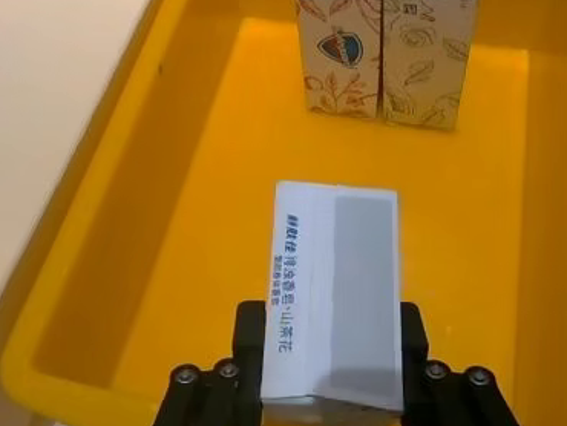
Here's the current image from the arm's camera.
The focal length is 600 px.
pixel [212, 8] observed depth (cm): 28.7
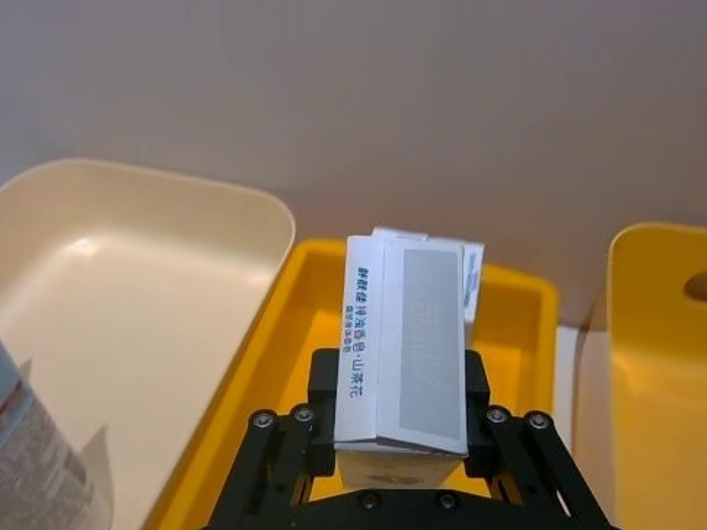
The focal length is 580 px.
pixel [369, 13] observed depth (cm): 31.2
